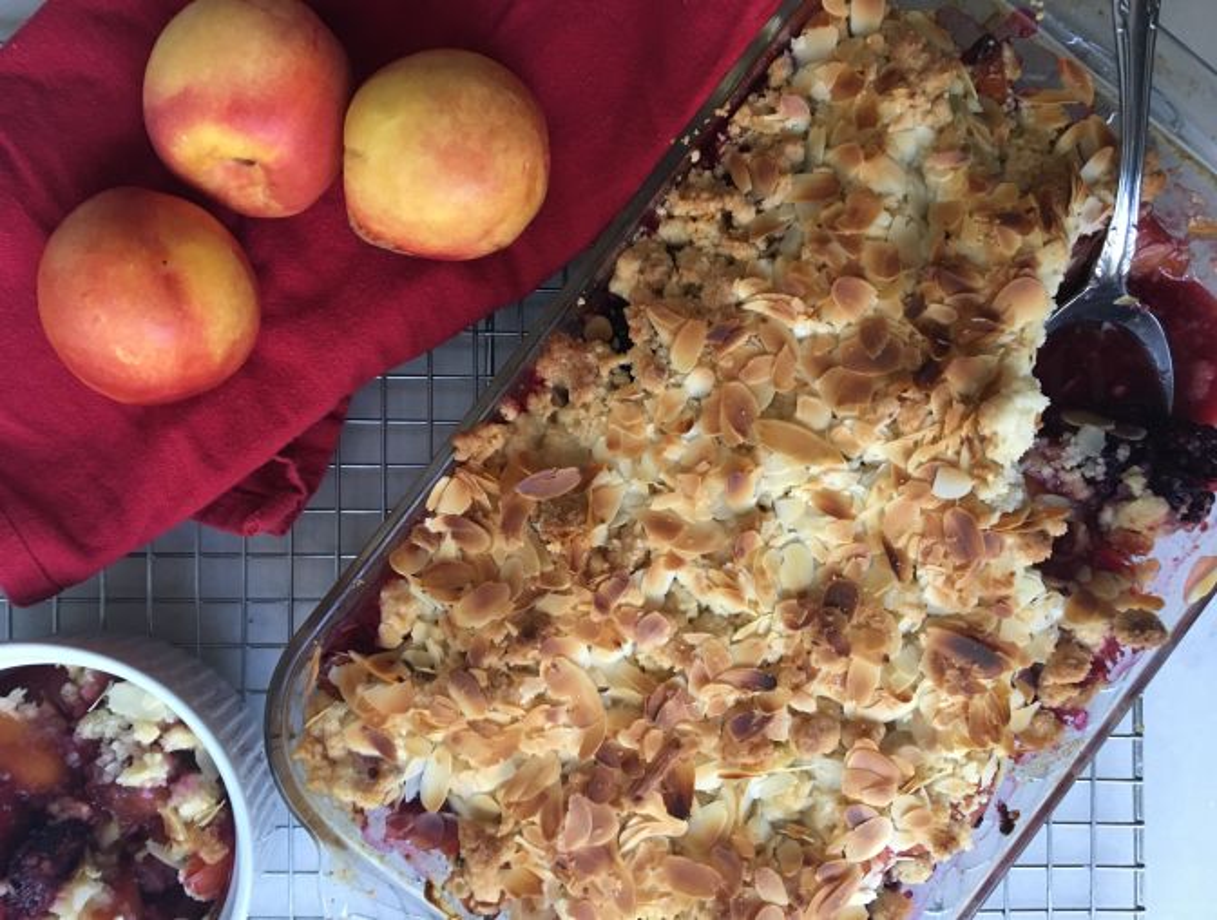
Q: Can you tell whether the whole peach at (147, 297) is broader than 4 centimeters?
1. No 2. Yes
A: 2
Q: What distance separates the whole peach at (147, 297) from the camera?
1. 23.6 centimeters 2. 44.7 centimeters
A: 2
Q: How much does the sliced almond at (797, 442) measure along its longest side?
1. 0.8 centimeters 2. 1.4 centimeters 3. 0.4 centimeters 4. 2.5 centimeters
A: 4
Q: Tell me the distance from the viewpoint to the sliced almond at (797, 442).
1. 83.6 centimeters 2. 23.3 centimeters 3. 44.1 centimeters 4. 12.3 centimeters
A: 3
